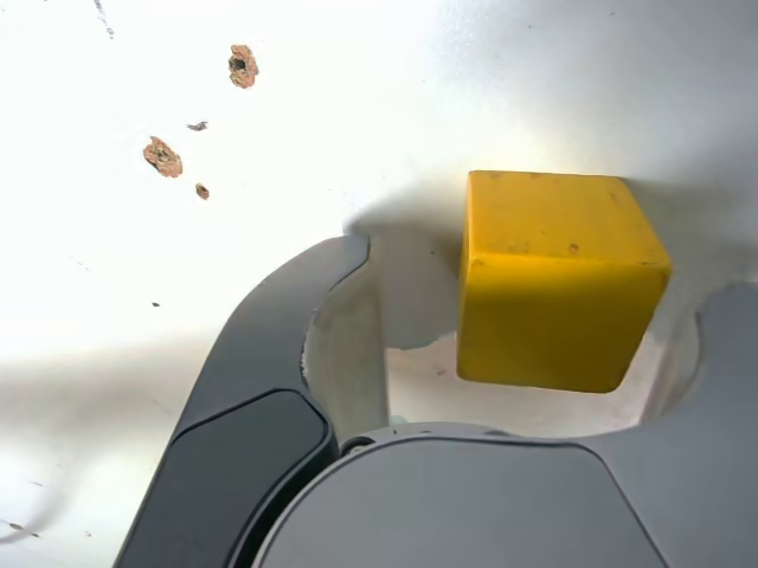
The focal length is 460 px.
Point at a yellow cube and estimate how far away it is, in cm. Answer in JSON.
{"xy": [557, 285], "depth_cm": 9.2}
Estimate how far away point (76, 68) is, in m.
0.123
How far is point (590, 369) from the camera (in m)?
0.104
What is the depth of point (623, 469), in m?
0.055
